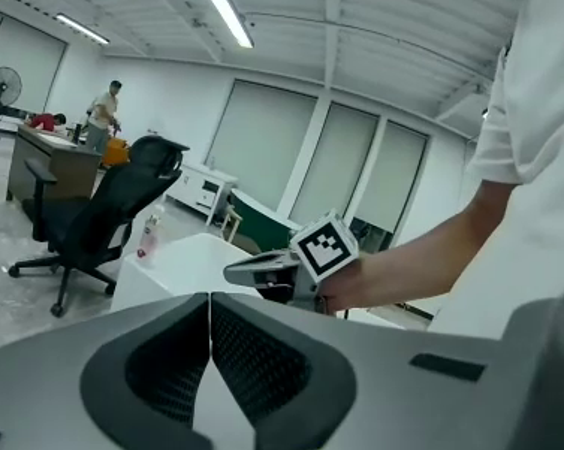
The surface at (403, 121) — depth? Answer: 3.32 m
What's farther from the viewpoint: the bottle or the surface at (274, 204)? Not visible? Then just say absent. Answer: the surface at (274, 204)
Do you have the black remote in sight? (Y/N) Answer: N
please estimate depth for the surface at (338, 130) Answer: 3.49 m
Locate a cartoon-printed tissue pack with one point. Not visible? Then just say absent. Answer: absent
